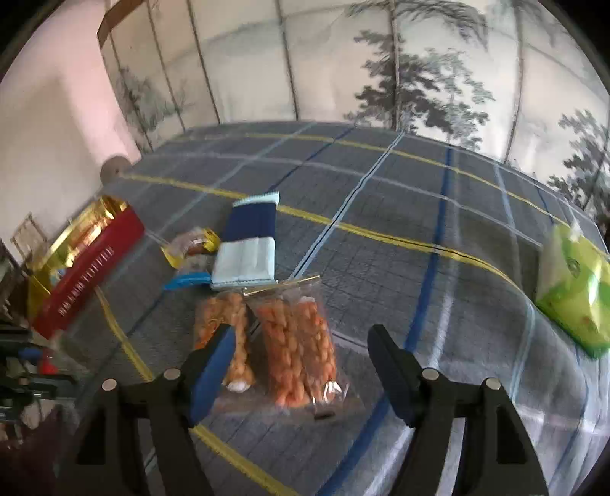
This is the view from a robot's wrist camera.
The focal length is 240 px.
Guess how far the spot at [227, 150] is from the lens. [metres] 0.432m
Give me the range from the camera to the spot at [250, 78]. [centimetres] 87.9cm
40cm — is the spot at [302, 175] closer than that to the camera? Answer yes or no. yes
